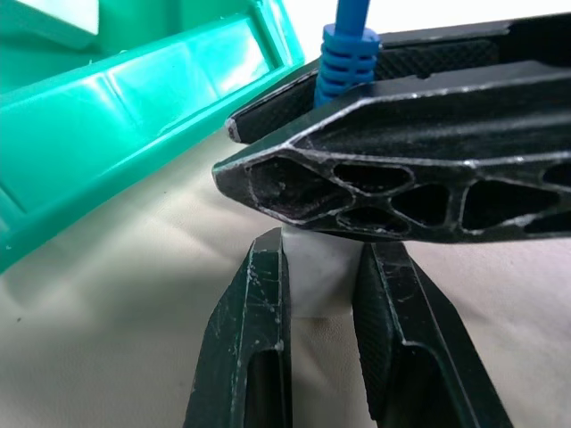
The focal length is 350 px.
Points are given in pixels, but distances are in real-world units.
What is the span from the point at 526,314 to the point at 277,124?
89mm

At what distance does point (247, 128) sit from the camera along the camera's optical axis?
3.46 inches

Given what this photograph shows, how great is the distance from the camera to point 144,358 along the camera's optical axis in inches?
3.67

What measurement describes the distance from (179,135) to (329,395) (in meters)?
0.078

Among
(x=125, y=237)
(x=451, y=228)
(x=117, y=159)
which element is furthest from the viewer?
(x=125, y=237)

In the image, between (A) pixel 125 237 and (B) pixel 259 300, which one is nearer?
(B) pixel 259 300

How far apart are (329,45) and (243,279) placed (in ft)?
0.159

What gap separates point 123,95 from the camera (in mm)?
88

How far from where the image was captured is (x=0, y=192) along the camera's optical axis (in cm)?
7.1

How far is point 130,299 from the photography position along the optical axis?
10.4 centimetres

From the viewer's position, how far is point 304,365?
89 mm

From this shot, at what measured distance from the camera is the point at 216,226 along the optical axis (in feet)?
0.405

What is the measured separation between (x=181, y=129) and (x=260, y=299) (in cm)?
5.5

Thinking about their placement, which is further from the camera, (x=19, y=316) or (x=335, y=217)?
(x=19, y=316)

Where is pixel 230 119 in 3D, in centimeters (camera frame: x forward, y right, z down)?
(8.7, -1.4, -2.4)

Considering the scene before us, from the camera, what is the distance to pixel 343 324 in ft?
0.319

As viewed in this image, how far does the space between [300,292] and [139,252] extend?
0.060m

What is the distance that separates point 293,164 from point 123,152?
1.91 inches

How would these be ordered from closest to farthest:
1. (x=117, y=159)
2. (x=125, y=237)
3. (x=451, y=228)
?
(x=451, y=228) → (x=117, y=159) → (x=125, y=237)

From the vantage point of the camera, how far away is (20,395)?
85mm

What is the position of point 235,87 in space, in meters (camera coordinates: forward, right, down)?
(0.107, -0.015, -0.039)

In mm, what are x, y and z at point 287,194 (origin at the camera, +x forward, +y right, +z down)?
(66, 0, -4)
